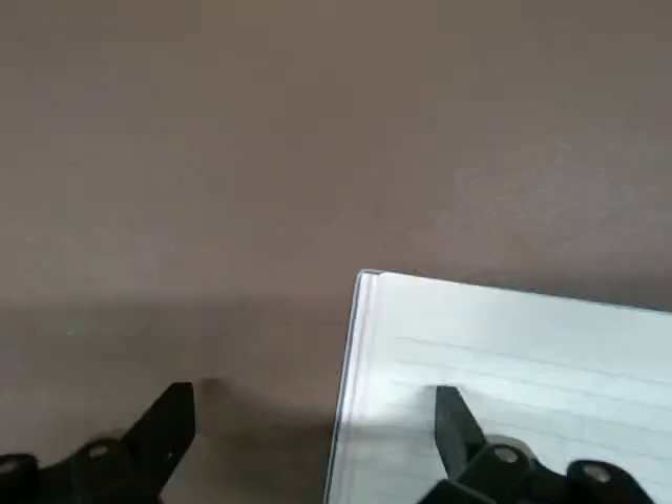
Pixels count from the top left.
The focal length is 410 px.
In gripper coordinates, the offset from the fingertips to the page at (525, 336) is 7 centimeters to the right, 2 centimeters up and 1 centimeter back.
